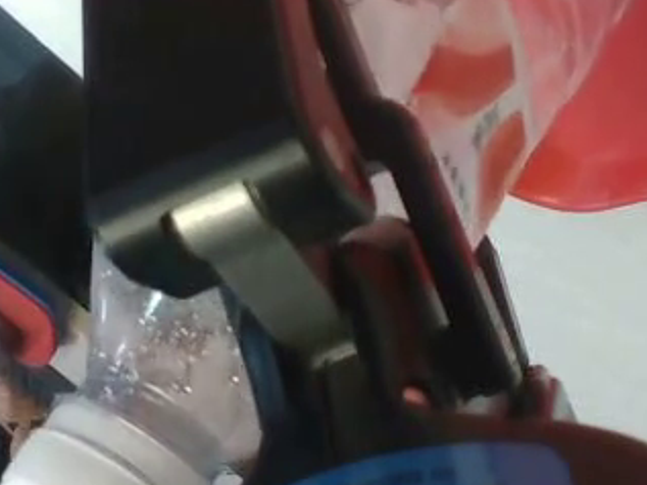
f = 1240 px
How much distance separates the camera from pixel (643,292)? It's about 49.8 cm away.
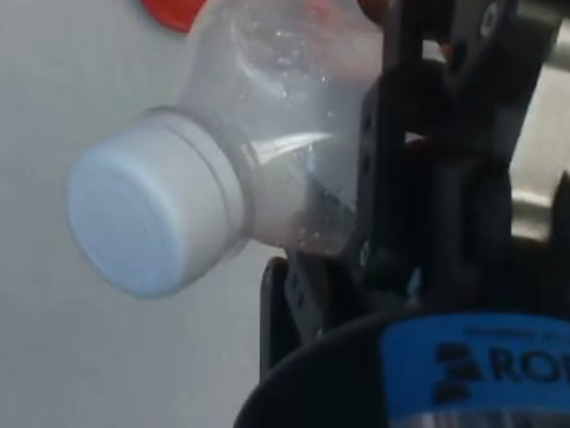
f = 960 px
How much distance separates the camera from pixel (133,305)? It's about 58.7 cm away.
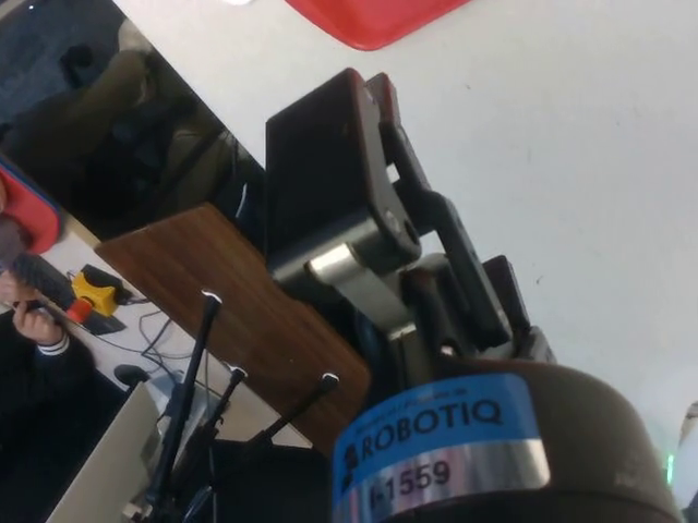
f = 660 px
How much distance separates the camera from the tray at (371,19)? It's about 55.2 cm away.
